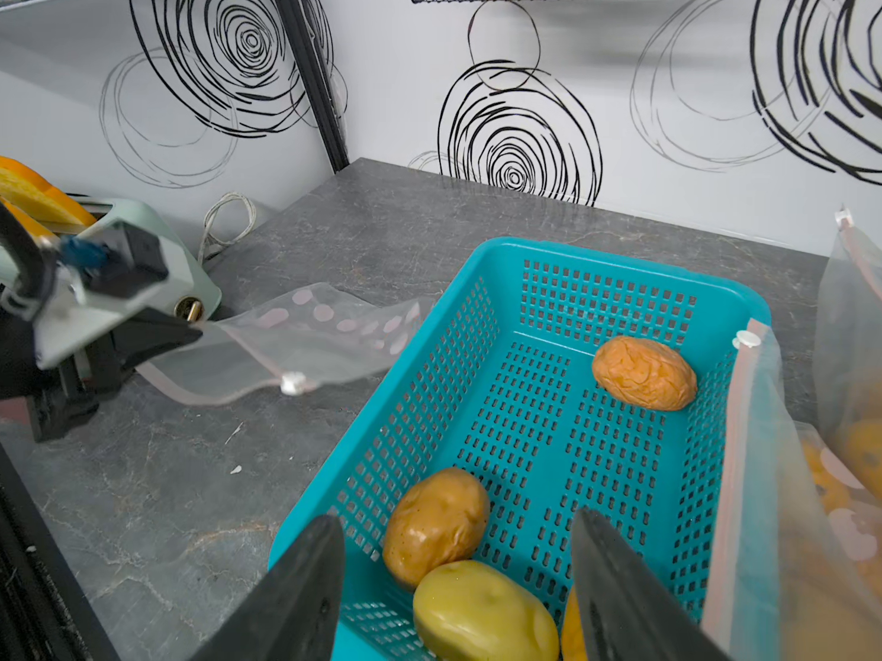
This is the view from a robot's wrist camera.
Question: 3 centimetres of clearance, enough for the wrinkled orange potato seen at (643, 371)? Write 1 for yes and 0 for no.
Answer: 0

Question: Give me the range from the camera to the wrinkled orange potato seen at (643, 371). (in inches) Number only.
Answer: 14.2

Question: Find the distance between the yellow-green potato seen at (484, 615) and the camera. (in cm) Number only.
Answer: 23.9

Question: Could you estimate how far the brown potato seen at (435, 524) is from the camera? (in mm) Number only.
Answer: 289

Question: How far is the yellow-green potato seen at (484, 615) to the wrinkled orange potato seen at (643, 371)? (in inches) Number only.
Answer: 8.9

